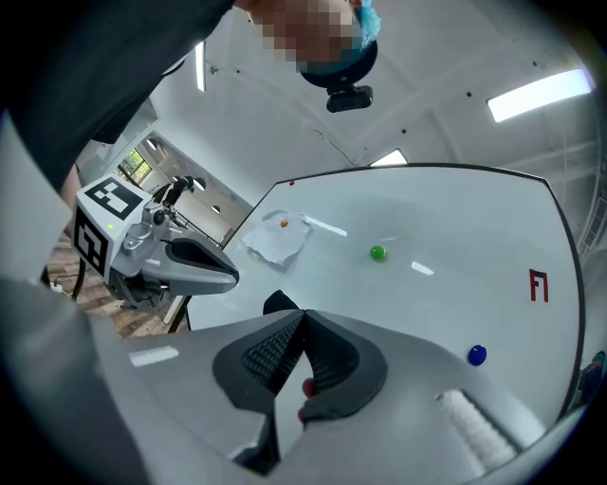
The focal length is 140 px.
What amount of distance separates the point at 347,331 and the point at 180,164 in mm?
5582

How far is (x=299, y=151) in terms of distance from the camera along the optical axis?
104.94 inches

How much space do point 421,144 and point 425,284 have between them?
252.9 cm

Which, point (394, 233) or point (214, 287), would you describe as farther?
point (394, 233)

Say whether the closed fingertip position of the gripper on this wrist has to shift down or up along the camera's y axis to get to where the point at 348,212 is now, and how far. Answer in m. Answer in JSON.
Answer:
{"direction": "up", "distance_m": 0.130}

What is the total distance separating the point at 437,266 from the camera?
0.202 meters

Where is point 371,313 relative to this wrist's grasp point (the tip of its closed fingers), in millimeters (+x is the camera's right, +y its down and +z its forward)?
(122, 77, 117)

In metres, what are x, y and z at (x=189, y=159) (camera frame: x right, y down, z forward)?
(-2.878, -1.973, 2.681)

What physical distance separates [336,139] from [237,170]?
89.63 inches

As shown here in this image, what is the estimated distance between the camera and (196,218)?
4.495 metres

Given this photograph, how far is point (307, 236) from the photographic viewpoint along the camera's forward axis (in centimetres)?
43.0

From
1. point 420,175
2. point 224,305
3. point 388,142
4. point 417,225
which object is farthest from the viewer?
point 388,142

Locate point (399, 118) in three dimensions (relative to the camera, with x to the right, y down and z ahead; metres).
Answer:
(1.332, -1.720, 1.456)

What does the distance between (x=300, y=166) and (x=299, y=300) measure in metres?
3.139

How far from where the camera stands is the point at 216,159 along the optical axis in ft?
9.202

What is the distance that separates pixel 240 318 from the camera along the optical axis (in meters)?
0.368

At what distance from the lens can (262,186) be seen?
326.7 centimetres

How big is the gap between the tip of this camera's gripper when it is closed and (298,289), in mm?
238

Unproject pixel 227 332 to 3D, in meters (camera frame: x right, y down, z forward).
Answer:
(-0.043, 0.051, 0.064)

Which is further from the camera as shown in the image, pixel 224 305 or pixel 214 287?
pixel 224 305

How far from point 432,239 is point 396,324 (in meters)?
0.180

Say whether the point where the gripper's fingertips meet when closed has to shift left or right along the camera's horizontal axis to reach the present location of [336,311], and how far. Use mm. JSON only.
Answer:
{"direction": "right", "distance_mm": 65}

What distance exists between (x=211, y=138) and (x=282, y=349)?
13.643ft

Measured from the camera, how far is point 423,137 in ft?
4.791

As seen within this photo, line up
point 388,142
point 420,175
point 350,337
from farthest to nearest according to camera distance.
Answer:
point 388,142, point 420,175, point 350,337

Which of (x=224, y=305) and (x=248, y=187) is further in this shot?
(x=248, y=187)

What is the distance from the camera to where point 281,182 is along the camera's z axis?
0.860m
